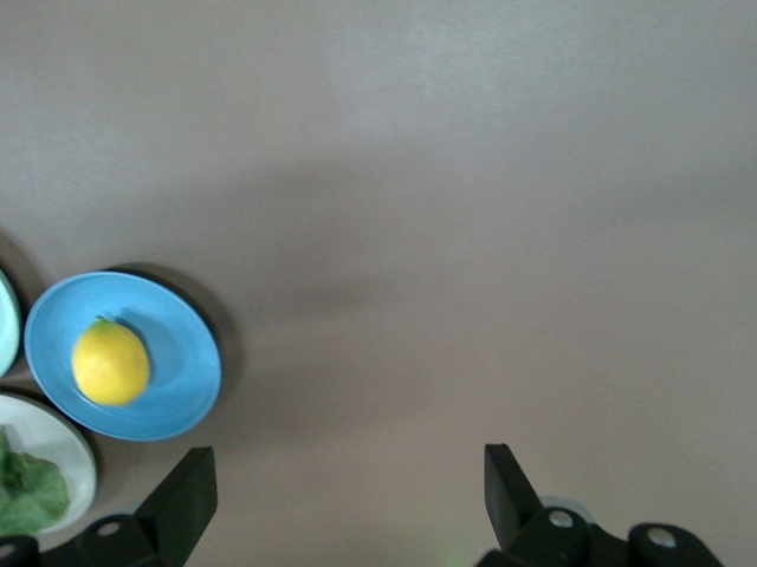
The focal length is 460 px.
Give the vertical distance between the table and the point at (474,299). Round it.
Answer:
roughly 0 centimeters
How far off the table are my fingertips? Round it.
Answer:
roughly 30 centimeters
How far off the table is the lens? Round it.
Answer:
roughly 44 centimeters
